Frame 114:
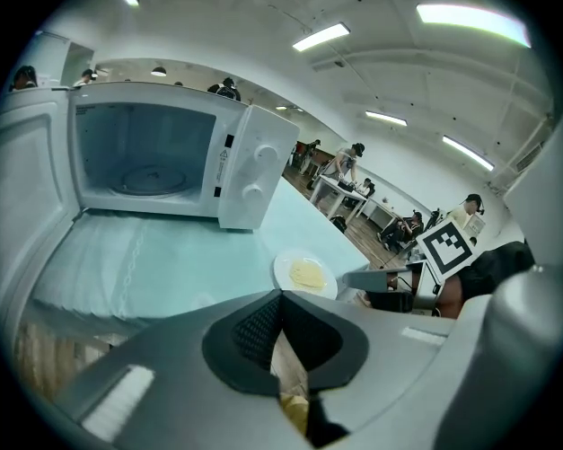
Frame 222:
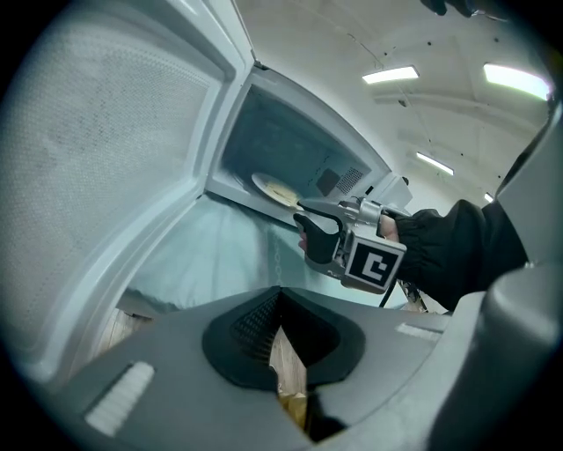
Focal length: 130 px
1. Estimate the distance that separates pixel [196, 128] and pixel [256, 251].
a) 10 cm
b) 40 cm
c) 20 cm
c
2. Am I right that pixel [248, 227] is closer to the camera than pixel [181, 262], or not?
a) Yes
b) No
b
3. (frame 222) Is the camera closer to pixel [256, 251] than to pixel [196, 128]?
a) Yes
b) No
b
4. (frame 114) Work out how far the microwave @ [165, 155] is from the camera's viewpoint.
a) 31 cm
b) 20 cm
a
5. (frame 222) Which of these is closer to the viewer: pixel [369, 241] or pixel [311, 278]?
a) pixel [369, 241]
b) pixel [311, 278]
a
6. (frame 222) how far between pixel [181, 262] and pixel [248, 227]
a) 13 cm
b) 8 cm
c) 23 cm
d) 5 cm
a
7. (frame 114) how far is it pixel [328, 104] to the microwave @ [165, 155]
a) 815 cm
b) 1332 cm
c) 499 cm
c
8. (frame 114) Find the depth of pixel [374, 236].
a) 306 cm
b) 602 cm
a
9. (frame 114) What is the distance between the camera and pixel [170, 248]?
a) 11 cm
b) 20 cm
b
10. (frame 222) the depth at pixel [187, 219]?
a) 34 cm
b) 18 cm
b
